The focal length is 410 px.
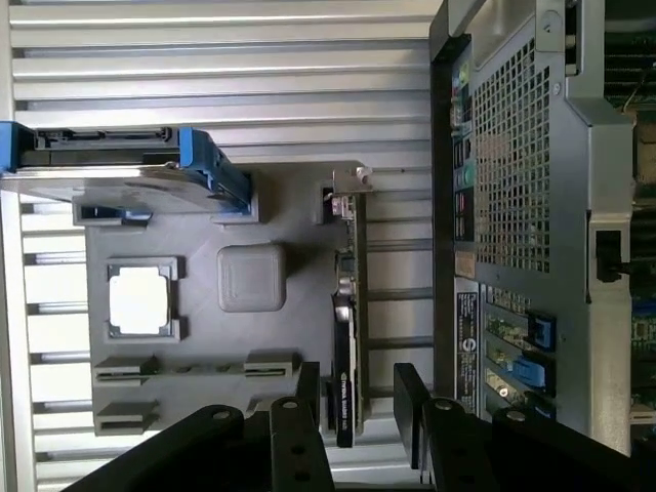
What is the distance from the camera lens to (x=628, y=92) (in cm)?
30.0

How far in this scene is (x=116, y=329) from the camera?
301mm

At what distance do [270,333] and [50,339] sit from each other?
175 millimetres

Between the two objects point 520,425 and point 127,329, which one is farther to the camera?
point 127,329

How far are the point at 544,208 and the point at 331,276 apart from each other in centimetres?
17.1

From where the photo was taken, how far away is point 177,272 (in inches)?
11.99

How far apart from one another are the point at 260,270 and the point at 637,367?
309 mm

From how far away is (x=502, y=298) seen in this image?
252 millimetres

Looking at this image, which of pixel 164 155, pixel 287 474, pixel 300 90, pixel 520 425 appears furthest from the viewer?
pixel 300 90

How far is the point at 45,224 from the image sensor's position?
12.37 inches

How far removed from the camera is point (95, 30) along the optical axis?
1.029 ft

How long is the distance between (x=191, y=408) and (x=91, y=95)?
25.8 centimetres

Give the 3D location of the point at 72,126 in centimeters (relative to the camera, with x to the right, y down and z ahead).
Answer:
(-20.2, -9.8, 31.6)

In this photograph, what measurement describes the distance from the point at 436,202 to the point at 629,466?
24.2 centimetres

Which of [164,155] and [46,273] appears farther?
[46,273]

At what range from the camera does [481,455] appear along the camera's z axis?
0.08 metres

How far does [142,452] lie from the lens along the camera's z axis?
8.3cm

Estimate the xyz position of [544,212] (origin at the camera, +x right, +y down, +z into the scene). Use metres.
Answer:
(0.099, -0.017, 0.183)

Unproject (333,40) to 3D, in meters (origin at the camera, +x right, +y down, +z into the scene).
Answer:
(0.005, -0.166, 0.317)

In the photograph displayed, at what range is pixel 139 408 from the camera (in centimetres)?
30.3

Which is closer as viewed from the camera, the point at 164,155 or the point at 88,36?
the point at 164,155

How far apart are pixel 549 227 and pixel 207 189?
6.44 inches

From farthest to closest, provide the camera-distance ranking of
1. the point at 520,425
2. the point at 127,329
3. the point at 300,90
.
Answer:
the point at 300,90 > the point at 127,329 > the point at 520,425
